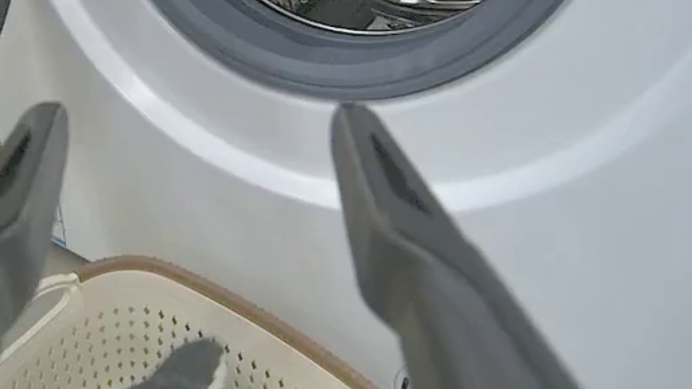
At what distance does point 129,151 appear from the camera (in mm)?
558

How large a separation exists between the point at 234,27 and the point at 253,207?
0.144 meters

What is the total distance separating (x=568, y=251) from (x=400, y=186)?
373 millimetres

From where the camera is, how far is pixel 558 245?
17.62 inches

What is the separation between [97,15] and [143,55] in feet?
0.172

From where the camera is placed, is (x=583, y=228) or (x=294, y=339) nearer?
(x=583, y=228)

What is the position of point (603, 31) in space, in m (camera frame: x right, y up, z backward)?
(0.135, 0.088, -0.381)

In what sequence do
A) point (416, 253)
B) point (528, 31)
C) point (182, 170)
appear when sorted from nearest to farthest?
point (416, 253), point (528, 31), point (182, 170)

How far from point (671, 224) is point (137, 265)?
36.8cm

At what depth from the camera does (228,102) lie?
1.663 feet

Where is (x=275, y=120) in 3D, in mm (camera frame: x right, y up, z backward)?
(-52, 55, -498)

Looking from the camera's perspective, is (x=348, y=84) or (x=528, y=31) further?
(x=348, y=84)

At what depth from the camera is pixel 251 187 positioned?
1.713ft

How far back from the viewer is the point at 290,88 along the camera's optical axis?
47.9 cm

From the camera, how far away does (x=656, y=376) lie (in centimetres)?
47.8

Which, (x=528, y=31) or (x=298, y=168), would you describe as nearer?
(x=528, y=31)

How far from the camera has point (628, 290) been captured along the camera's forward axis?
448 millimetres

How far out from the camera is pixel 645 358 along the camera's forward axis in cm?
47.4

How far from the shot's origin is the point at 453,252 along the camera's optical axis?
86mm

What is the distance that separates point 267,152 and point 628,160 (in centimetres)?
23.9

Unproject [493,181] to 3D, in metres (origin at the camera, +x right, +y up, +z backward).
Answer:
(0.090, 0.011, -0.453)

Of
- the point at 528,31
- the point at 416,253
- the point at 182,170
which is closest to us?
the point at 416,253
